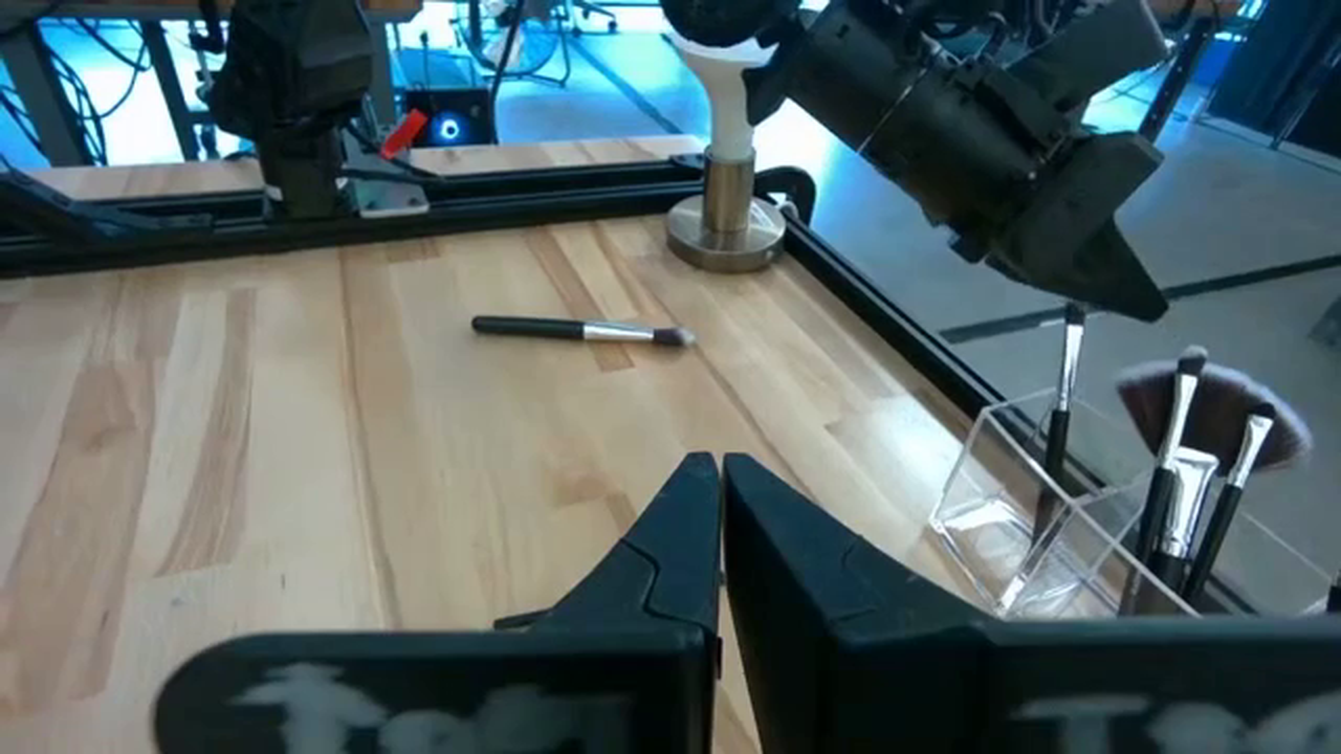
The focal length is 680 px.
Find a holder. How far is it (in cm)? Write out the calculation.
Position in the image: (1054, 572)
Opposite edges: (949, 551), (1142, 496)
Size in the image = √((1142 - 949)² + (551 - 496)²) = 201 px
True size ≈ 9.1 cm
Depth = focal length × true size / size in the image = 680 × 9.1 / 201 = 30.8 cm
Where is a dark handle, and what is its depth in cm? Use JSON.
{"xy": [495, 325], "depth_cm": 44.4}
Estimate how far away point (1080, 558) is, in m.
0.279
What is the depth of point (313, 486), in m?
0.335
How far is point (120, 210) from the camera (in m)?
0.482
